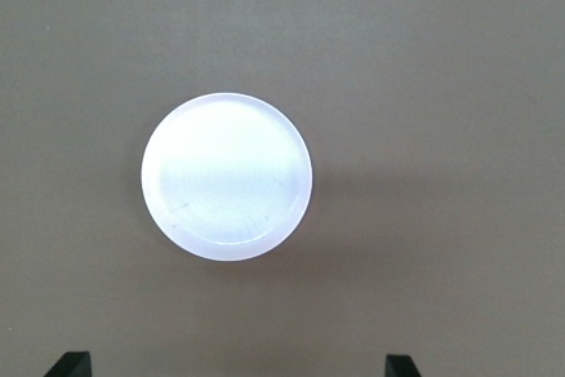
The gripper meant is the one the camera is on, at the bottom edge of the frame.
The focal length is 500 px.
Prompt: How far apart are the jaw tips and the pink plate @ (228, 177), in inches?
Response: 15.4 in

